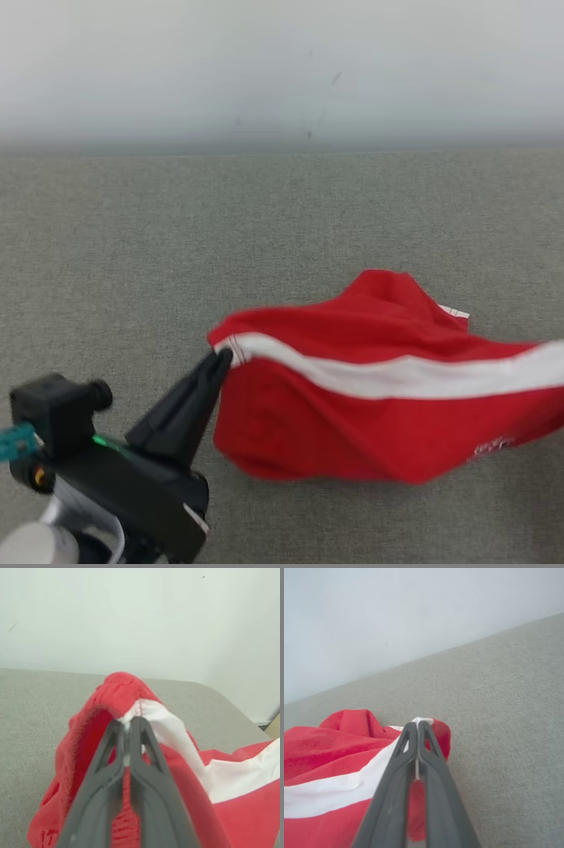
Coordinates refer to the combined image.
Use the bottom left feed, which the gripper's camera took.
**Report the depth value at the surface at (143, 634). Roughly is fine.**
72 cm

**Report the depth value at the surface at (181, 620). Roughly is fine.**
76 cm

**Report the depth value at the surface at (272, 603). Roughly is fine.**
91 cm

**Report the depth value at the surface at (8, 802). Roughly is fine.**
25 cm

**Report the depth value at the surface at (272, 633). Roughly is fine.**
101 cm

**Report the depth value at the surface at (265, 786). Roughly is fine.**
27 cm

